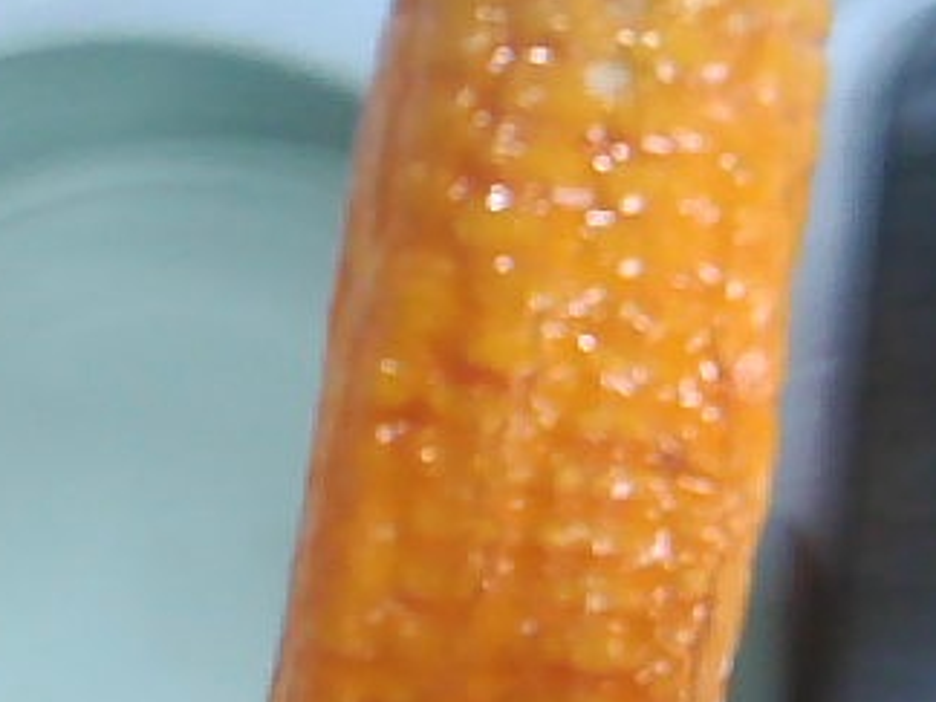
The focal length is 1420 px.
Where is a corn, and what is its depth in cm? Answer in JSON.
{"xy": [547, 434], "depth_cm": 9.5}
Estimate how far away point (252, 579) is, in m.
0.248
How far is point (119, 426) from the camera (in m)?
0.251
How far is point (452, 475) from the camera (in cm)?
9.6
